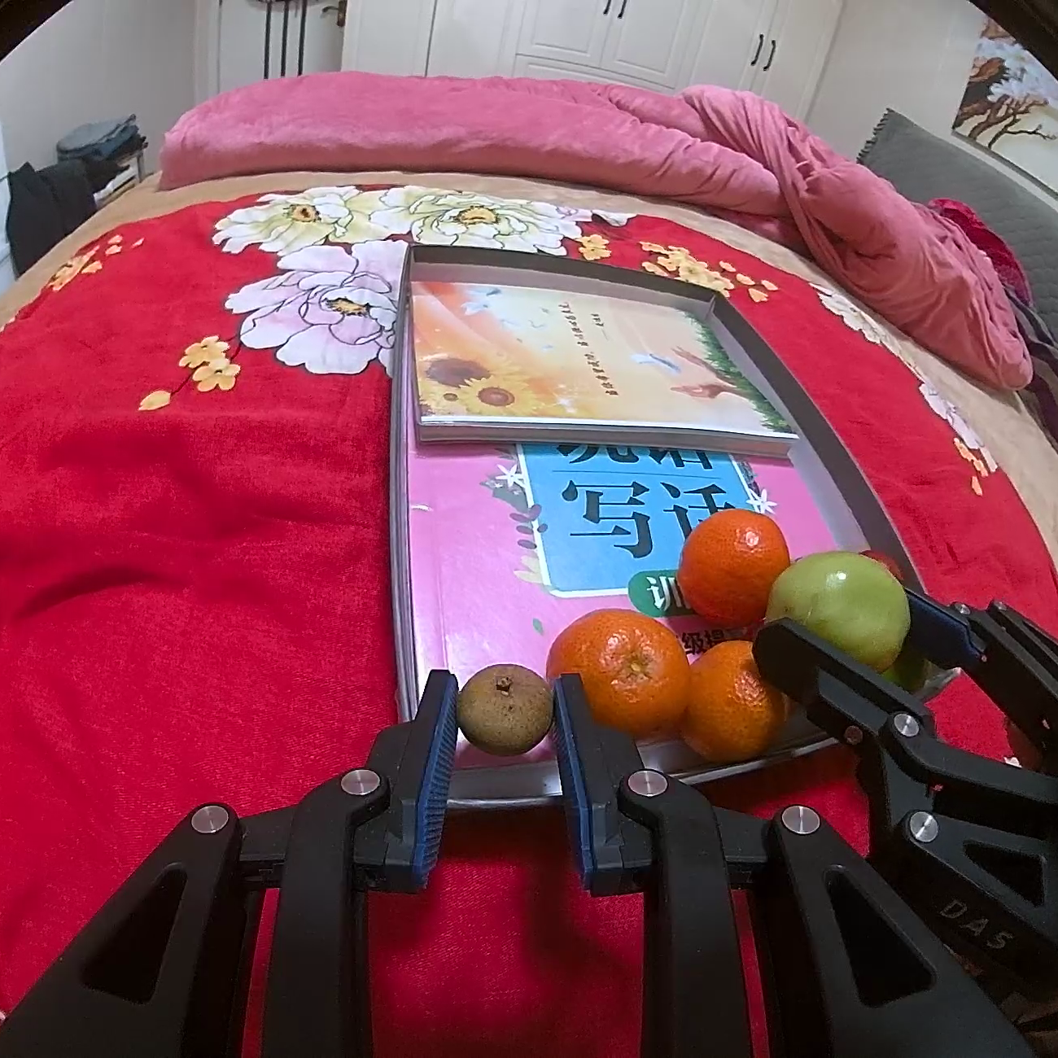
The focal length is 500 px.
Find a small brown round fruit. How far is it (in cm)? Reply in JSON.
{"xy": [506, 710], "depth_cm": 10.8}
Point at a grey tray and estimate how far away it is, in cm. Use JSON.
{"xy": [789, 388], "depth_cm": 26.0}
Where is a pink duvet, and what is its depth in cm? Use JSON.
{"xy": [602, 139], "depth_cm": 49.4}
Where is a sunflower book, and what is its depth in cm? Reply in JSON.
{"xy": [586, 375], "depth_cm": 24.0}
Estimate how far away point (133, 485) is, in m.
0.165
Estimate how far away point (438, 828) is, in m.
0.081
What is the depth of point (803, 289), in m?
0.401
